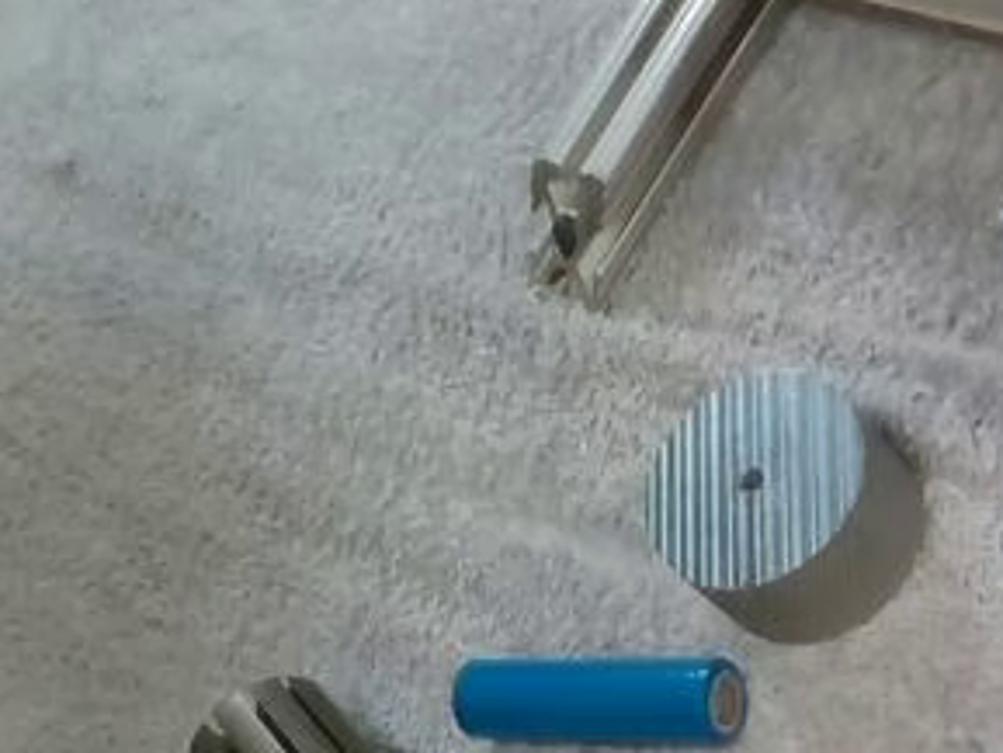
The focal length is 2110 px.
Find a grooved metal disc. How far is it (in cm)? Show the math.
Pixel: (786, 504)
Edges: (690, 412), (879, 601)
Size in the image = sqrt((879 - 690)^2 + (601 - 412)^2) = 267 px
Physical size ≈ 5.5 cm
Distance from the camera = focal length * physical size / size in the image = 2110 * 5.5 / 267 = 43.5 cm
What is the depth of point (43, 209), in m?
0.679
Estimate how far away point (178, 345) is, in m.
0.609
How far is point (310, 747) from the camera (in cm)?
47.1
